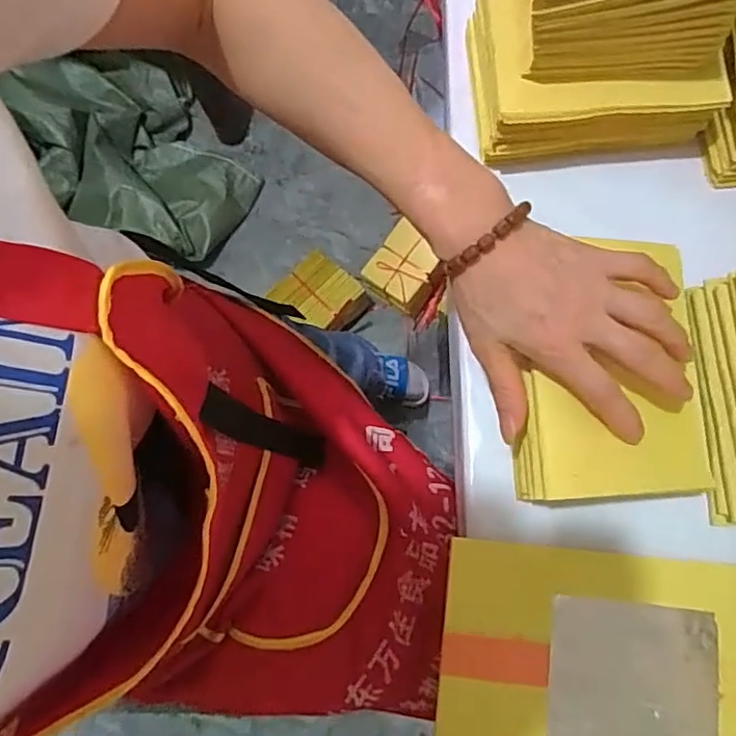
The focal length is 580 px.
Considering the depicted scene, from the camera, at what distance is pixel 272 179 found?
1.442 meters

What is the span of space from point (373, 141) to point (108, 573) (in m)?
0.226

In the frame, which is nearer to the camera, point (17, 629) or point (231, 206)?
point (17, 629)

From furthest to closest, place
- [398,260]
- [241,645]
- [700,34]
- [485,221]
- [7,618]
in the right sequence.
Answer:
[398,260] > [241,645] > [700,34] > [485,221] > [7,618]

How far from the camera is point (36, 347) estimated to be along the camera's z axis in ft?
0.669

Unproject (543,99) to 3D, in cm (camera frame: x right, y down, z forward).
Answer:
(12.1, -18.2, 38.4)

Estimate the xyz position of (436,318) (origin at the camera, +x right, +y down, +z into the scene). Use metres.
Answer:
(0.166, -0.114, 1.335)

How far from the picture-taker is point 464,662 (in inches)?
14.66

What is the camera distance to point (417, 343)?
4.384ft

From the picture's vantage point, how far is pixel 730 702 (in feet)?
1.132

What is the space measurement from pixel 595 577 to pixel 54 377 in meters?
0.330

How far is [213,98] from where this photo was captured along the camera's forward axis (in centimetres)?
148.4

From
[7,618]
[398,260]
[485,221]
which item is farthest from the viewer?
[398,260]

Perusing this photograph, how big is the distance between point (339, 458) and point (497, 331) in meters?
0.242

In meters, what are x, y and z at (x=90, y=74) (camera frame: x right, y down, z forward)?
(-0.615, -0.667, 1.398)

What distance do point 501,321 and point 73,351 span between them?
0.197 metres

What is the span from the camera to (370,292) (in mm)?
1334

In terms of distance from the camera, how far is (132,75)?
55.05 inches

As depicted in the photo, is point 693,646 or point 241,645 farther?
point 241,645

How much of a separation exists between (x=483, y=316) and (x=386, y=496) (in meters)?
0.225

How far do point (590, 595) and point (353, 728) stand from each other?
105.5 cm

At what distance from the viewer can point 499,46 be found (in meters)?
0.397

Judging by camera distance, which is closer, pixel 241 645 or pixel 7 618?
pixel 7 618
